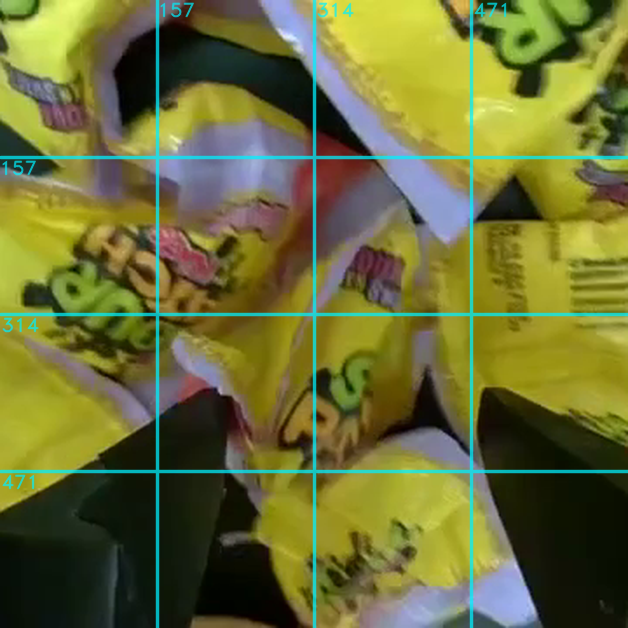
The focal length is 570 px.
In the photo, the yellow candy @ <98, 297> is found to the left of the gripper.
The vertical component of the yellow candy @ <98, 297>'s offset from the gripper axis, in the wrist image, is 2.3 centimetres up.
